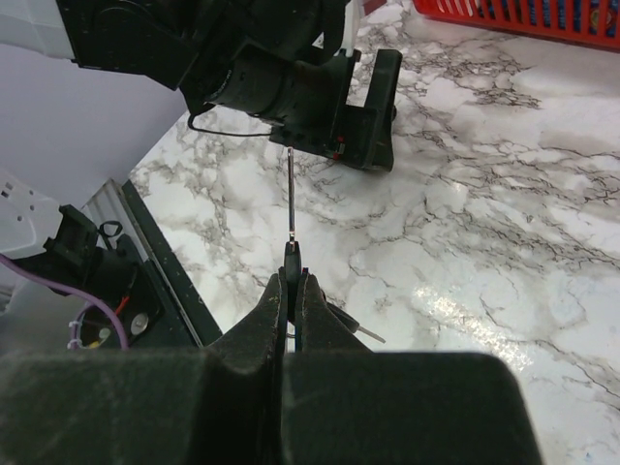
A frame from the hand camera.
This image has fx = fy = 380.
[INFO] the spot at pixel (262, 306) observed depth: 109 mm
[INFO] the spot at pixel (250, 286) observed depth: 427 mm
[INFO] the spot at pixel (509, 276) observed depth: 297 mm
[INFO] the spot at pixel (534, 96) observed depth: 361 mm
[INFO] the spot at pixel (588, 447) observed depth: 230 mm
